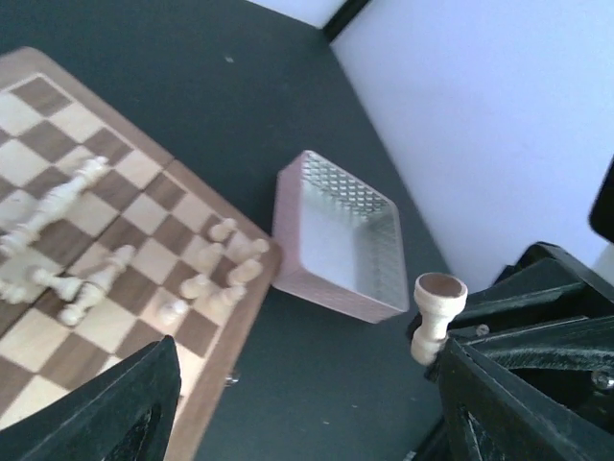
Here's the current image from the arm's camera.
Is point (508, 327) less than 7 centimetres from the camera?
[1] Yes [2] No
2
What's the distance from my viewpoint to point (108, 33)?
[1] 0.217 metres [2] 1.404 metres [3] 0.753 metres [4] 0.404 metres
4
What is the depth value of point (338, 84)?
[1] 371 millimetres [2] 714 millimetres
2
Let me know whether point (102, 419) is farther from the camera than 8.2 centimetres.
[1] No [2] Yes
1
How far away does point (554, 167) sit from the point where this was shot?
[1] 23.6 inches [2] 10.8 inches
1
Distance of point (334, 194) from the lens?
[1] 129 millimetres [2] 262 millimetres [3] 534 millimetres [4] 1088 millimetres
3
